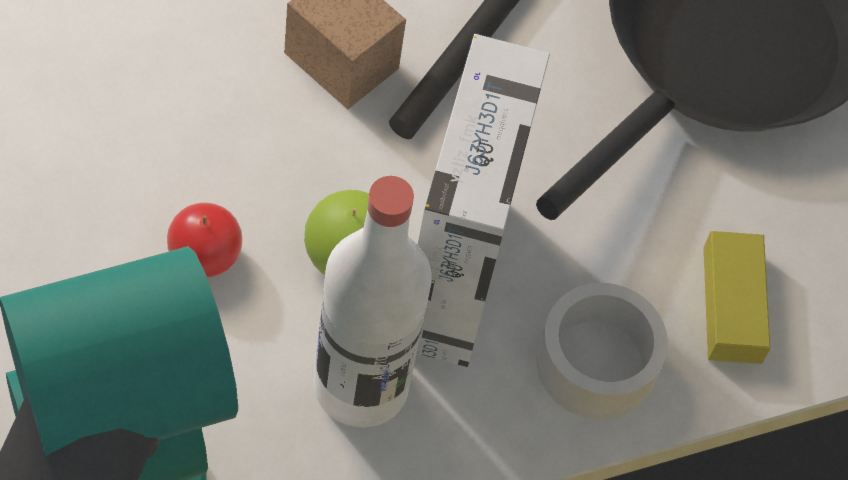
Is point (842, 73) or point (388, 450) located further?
point (842, 73)

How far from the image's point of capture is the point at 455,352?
164.3 cm

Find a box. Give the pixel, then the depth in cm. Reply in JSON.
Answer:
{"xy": [475, 190], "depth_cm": 147.4}

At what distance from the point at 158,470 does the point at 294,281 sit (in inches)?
11.05

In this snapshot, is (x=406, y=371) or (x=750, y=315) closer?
(x=406, y=371)

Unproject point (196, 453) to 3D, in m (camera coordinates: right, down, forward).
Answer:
(-0.159, 0.149, 1.448)

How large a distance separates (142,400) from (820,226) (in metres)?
0.75

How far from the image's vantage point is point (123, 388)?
1199 millimetres

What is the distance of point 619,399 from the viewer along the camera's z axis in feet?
5.31

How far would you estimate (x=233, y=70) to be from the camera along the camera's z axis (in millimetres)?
1775

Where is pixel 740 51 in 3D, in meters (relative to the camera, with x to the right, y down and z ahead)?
(0.279, -0.166, 1.829)

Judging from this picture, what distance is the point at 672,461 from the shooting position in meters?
2.55

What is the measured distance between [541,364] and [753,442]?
3.246 feet

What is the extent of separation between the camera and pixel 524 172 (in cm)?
175.4

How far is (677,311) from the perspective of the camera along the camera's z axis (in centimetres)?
170.4

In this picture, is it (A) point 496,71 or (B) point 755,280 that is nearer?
(A) point 496,71

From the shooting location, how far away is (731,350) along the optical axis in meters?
1.67

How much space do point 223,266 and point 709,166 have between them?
0.43 m

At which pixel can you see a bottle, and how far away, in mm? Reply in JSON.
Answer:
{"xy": [372, 312], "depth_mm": 1460}
